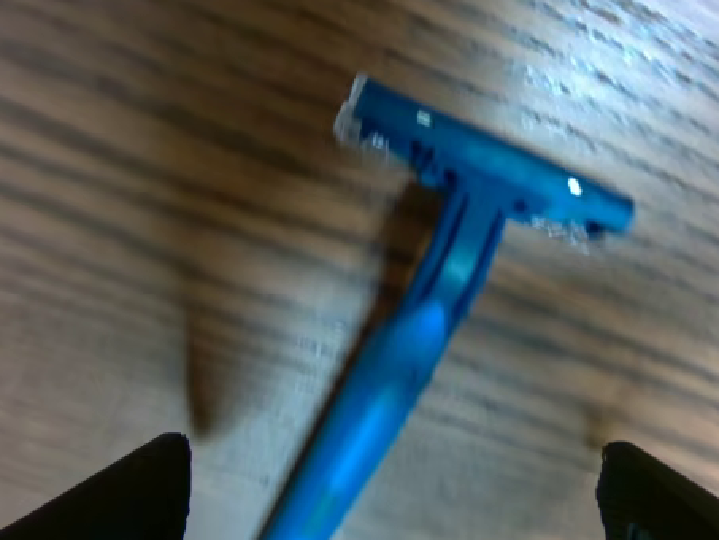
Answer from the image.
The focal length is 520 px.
Measured left/right from the fingertips, the blue razor sits 15 millimetres to the right.
The blue razor has a depth from the camera of 69 millimetres.
